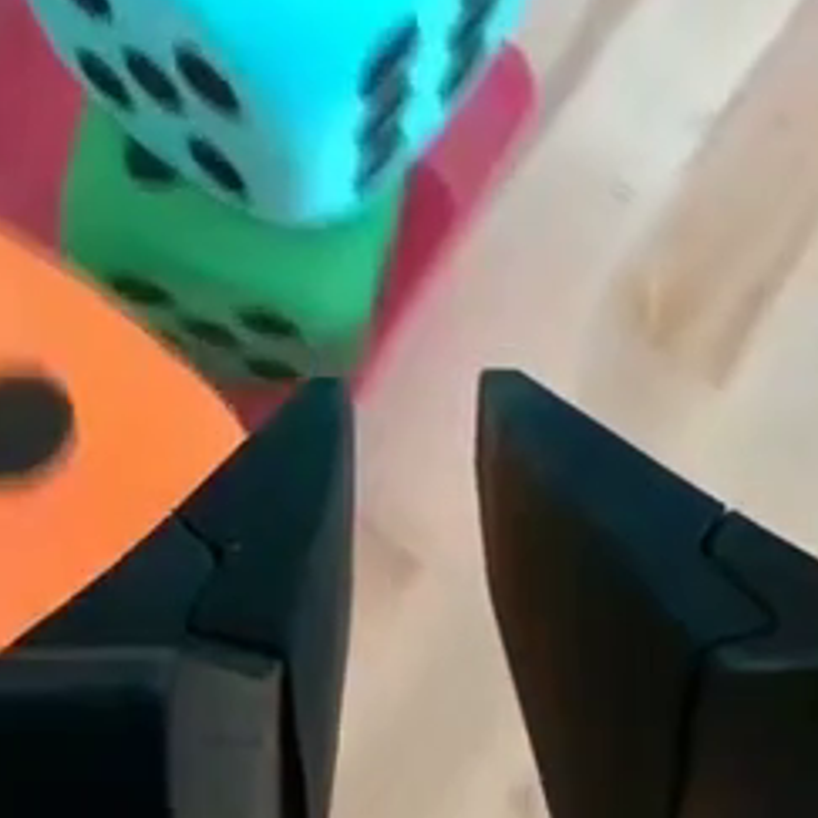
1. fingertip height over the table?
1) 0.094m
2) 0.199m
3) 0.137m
2
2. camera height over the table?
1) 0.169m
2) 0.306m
2
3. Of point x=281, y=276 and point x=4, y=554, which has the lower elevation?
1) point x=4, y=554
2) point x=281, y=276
2
